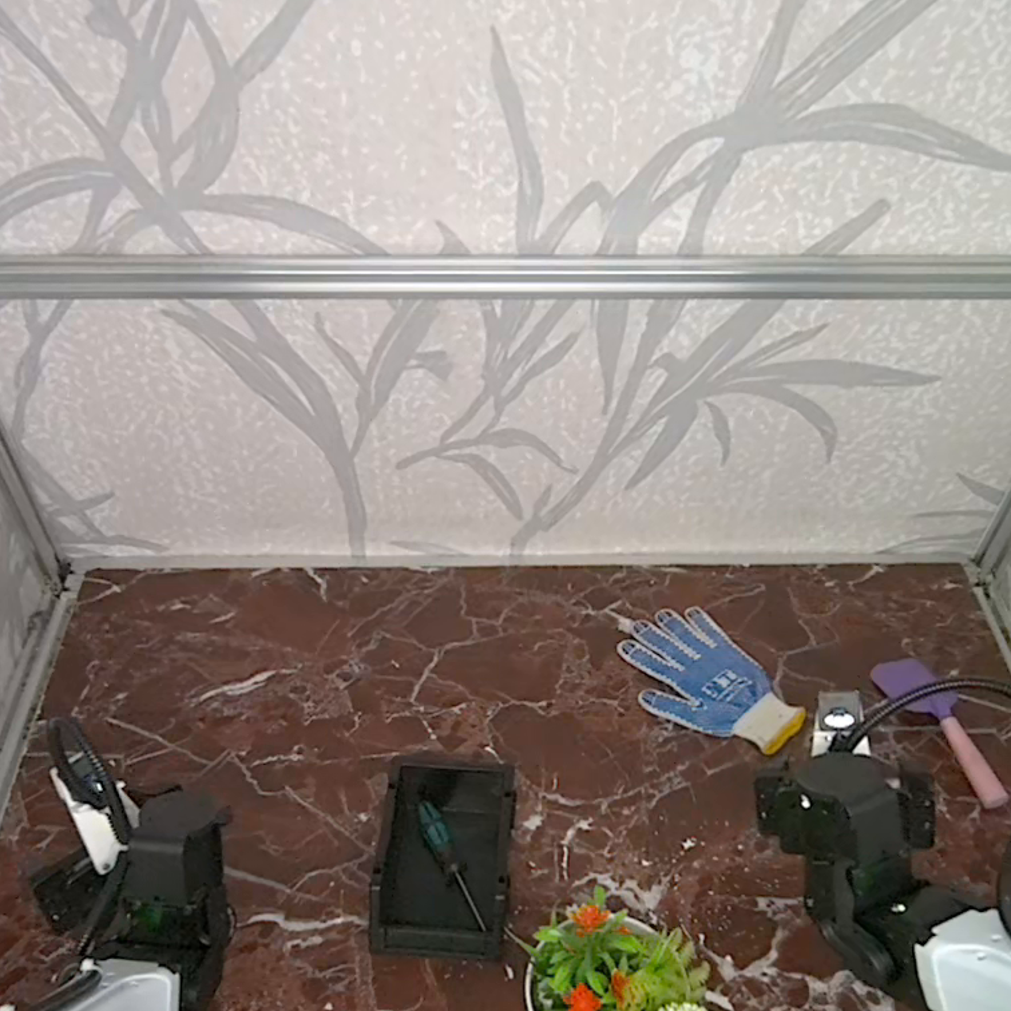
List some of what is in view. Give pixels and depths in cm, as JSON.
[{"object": "black plastic bin", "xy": [441, 879], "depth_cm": 96.0}, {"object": "green handled screwdriver", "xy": [429, 820], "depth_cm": 97.8}, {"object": "potted artificial flower plant", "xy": [621, 999], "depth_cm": 70.1}, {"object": "blue dotted work glove", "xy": [718, 693], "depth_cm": 110.7}]
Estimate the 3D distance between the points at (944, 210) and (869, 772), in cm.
58.9
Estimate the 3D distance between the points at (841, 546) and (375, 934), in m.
0.80
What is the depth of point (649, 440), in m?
1.15
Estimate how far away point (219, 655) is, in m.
1.15
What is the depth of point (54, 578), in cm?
125.7
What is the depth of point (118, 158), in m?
0.89
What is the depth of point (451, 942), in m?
0.91
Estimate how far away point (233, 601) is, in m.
1.21
